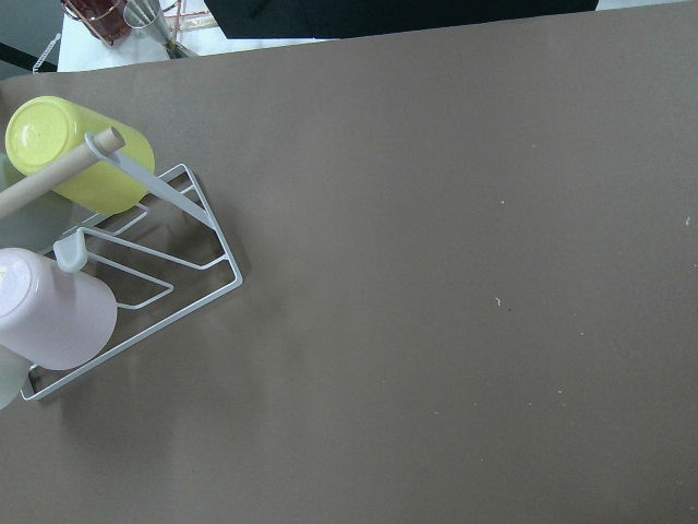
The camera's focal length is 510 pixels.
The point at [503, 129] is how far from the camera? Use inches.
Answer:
17.9 in.
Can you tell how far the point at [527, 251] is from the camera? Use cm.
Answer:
42.9 cm.
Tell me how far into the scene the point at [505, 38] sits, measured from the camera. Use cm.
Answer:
47.1 cm.
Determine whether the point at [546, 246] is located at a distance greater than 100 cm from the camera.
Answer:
No.
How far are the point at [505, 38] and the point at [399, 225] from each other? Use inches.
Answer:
8.0 in.
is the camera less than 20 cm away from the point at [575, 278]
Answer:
No.
